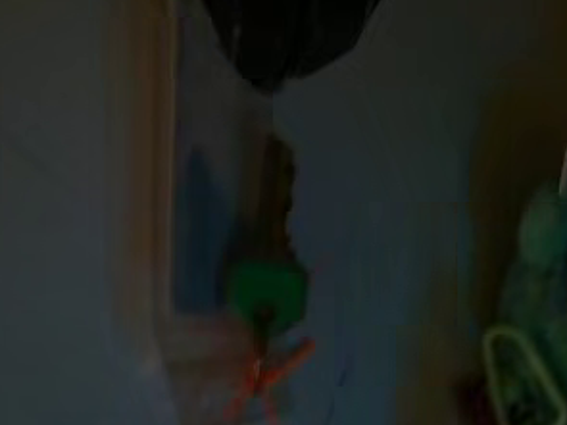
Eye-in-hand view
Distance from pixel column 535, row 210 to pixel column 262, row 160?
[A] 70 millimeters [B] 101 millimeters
B

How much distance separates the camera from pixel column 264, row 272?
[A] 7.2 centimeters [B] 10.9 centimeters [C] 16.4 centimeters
C

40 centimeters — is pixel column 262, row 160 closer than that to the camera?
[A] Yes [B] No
A

